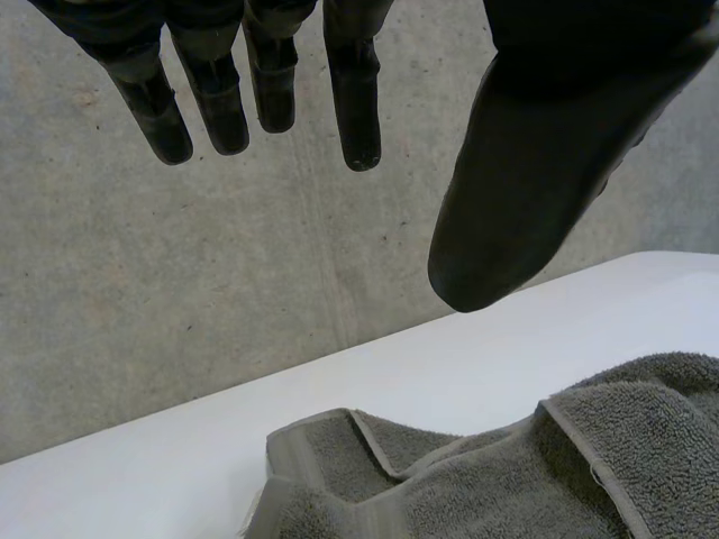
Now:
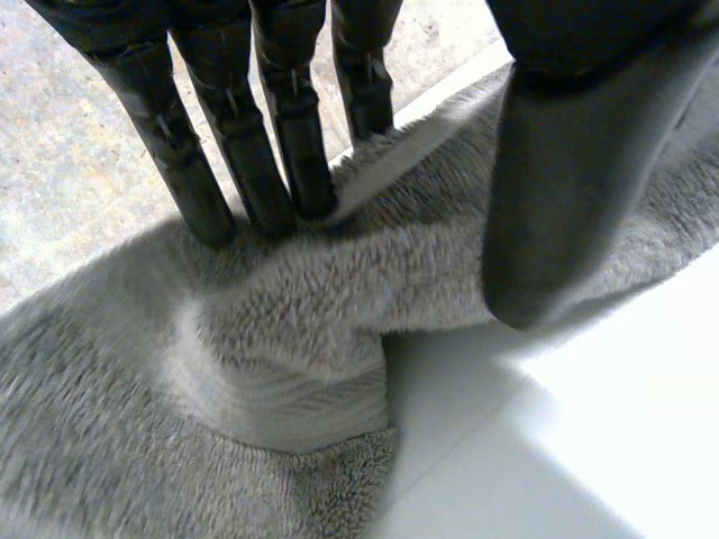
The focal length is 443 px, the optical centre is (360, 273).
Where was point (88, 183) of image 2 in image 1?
[81, 312]
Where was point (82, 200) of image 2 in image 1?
[68, 325]
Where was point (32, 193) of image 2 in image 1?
[23, 306]
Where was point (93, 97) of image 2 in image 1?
[125, 241]
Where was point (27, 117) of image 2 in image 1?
[56, 241]
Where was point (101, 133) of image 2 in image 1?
[117, 272]
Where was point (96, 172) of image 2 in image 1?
[94, 304]
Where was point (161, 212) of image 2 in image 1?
[138, 358]
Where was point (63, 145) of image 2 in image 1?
[76, 273]
